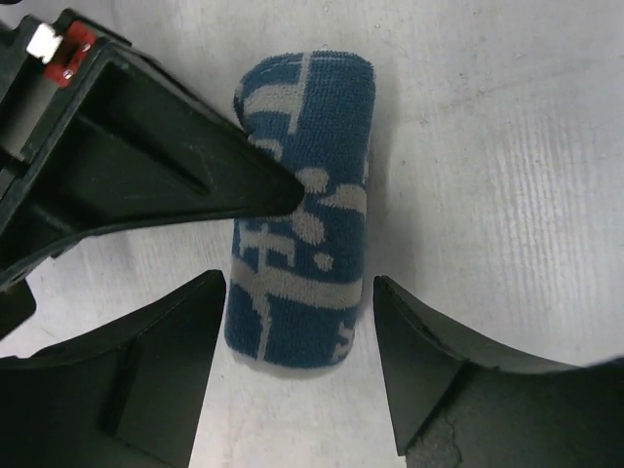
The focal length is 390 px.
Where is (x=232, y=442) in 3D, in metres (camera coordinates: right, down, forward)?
(-0.049, 0.128, 0.239)

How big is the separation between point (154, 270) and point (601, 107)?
0.240 m

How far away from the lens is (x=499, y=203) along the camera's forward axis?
17.2 cm

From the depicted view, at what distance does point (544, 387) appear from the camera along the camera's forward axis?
4.3cm

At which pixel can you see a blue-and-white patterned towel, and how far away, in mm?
(303, 209), 141 mm

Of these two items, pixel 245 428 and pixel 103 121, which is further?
pixel 245 428

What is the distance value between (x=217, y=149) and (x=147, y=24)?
124mm

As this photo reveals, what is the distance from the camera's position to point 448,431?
0.220ft

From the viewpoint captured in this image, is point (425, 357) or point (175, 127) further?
point (175, 127)

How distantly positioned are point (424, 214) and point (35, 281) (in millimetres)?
264

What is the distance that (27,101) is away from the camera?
0.121 metres

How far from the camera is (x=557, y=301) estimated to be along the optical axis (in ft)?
0.563

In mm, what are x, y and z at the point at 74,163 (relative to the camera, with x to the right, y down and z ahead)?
(-82, -26, 133)

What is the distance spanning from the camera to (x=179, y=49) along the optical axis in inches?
8.04

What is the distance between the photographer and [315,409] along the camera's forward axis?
218 millimetres

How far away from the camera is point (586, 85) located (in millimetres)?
155

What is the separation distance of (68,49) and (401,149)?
13.4 cm

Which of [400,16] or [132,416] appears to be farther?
[400,16]
